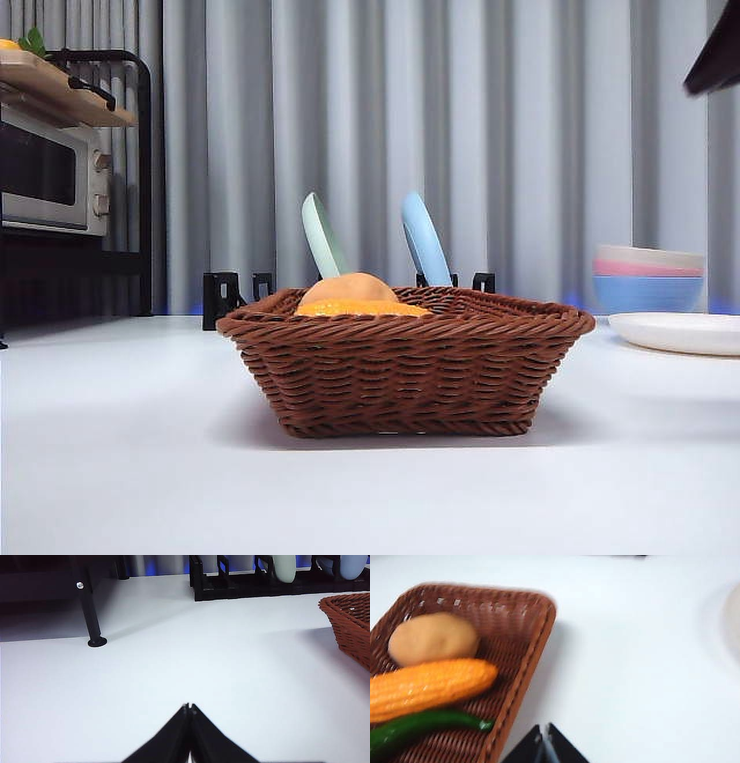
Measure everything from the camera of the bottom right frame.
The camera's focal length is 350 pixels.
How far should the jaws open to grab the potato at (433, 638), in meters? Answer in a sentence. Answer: The width across the potato at (433, 638) works out to 0.050 m.
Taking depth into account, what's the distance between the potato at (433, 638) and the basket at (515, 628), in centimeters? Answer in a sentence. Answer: As the crow flies, the potato at (433, 638) to the basket at (515, 628) is 10.2 cm.
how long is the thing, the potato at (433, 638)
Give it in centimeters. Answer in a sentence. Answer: The true length of the potato at (433, 638), not its pixel size, is 9.0 cm.
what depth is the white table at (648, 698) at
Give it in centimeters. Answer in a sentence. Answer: The range from the camera to the white table at (648, 698) is 37.1 cm.
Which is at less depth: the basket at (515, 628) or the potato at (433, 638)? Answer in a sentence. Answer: The nearer to the camera, of the basket at (515, 628) and the potato at (433, 638), is the potato.
